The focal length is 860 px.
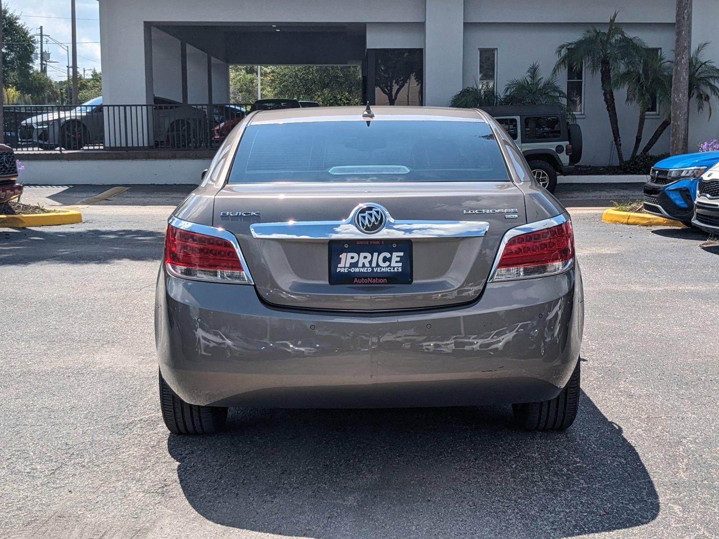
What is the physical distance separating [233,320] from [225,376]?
9.1 inches

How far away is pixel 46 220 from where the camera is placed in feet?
43.5

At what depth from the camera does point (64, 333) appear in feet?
20.3

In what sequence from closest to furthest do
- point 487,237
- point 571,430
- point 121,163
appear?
1. point 487,237
2. point 571,430
3. point 121,163

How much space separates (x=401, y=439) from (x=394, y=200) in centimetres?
129

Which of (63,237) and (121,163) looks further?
(121,163)

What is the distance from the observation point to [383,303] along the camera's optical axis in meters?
3.32

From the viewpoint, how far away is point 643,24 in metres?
22.3

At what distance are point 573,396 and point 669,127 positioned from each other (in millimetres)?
21161

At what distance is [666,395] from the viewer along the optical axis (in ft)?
15.4

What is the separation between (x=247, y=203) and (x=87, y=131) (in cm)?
1911

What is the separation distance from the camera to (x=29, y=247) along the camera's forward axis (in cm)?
1073

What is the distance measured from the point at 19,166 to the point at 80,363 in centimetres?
1094

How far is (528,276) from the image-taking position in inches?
134

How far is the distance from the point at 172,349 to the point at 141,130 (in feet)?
62.4

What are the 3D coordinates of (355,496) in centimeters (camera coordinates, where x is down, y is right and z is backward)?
(91, -2, -342)

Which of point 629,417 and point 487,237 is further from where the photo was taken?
point 629,417

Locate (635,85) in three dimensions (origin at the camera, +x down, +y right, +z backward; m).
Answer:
(-4.35, 6.51, -20.22)

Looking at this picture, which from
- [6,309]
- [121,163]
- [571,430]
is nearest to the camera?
[571,430]

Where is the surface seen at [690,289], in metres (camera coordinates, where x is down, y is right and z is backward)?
(0.19, 3.03, -7.85)

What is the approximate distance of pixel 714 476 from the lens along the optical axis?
3586 millimetres

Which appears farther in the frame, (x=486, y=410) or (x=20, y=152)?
(x=20, y=152)

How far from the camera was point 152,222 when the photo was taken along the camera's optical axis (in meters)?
13.8
